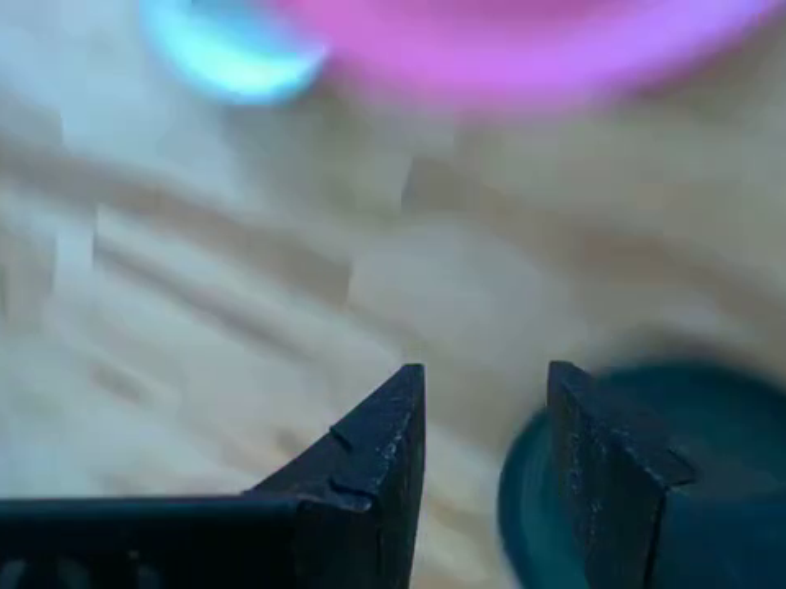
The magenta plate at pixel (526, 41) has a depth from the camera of 28.6 centimeters.
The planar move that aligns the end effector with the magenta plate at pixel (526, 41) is 3.7 centimeters right and 8.4 centimeters up.
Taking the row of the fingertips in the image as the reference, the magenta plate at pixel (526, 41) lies above it.
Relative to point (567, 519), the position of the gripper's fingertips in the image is higher.
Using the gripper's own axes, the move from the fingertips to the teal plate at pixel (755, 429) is 15.5 centimeters right, 10.6 centimeters down and 13.7 centimeters forward.
